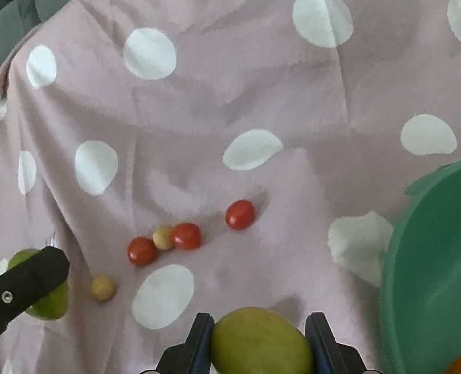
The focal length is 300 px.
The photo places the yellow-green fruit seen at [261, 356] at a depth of 8.4cm.
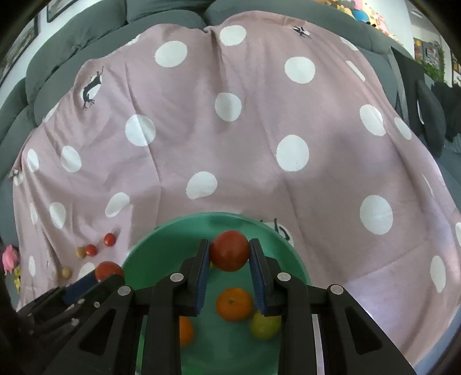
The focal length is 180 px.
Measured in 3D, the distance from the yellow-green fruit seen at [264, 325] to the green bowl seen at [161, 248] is 15.3cm.
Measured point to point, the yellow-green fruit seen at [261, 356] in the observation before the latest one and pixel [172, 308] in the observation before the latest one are 18.3cm apart.
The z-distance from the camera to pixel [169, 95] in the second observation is 29.7cm.
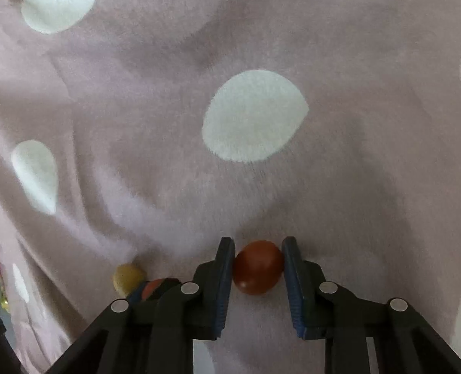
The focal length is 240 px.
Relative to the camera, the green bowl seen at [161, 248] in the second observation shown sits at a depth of 20.8cm.
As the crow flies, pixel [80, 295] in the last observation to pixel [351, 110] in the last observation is 23.4cm.
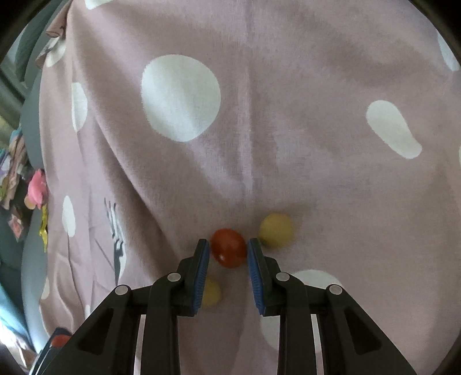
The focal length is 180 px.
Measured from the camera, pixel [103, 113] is 10.6cm away.
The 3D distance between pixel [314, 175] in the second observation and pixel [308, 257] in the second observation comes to 14.3cm.
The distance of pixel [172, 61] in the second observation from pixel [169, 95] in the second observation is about 7.6cm.
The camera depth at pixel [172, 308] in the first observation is 24.8cm.
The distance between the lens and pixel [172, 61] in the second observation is 26.2cm.
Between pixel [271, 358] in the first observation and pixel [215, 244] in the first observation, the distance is 20.5cm.
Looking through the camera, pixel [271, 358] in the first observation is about 8.3cm away.
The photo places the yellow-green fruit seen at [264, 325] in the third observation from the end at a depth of 14.3cm.
